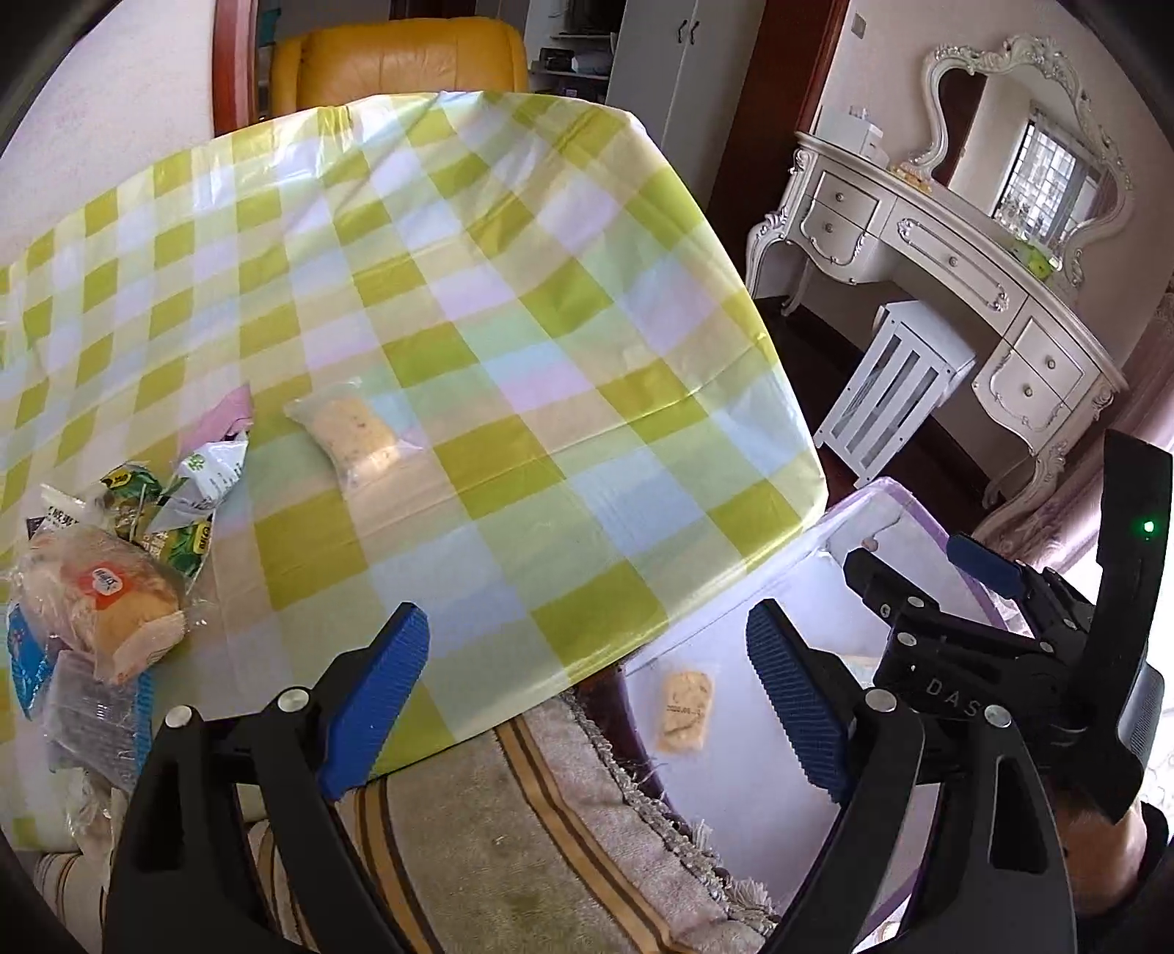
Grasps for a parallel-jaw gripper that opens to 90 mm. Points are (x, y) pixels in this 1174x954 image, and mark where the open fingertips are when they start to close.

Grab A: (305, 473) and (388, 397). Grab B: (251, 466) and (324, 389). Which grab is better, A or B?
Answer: A

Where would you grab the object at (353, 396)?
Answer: [[306, 462], [386, 403]]

